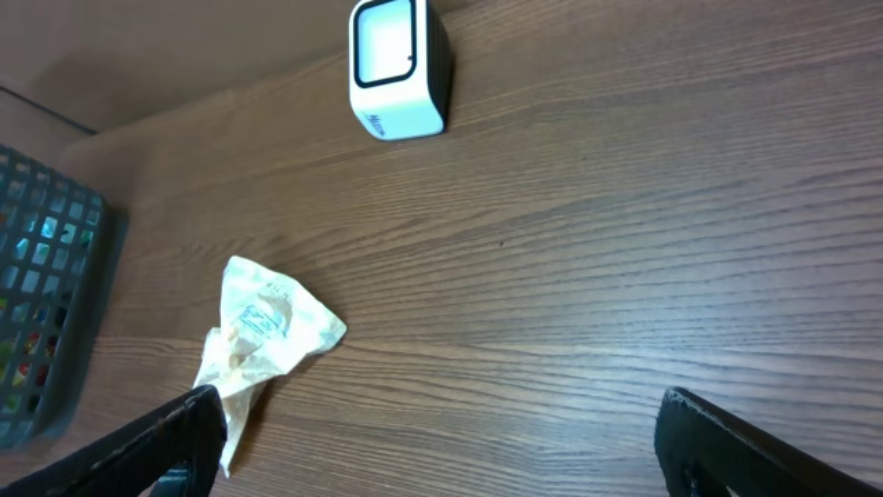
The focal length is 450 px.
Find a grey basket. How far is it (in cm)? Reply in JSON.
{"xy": [57, 228], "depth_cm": 57.9}
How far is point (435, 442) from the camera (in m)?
0.36
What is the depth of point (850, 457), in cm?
25.1
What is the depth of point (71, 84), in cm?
75.7
